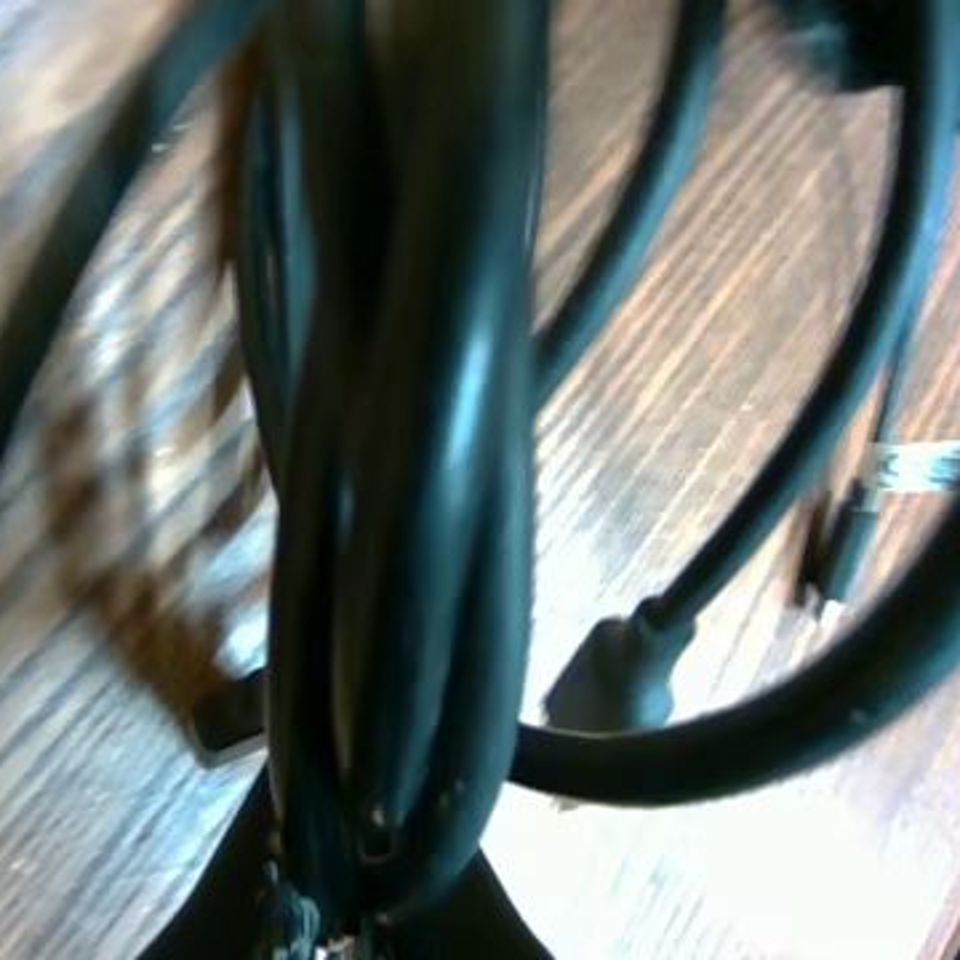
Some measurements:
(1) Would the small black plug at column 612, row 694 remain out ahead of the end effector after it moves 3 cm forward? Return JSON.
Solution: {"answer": true}
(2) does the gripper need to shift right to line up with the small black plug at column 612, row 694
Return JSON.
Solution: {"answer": true}
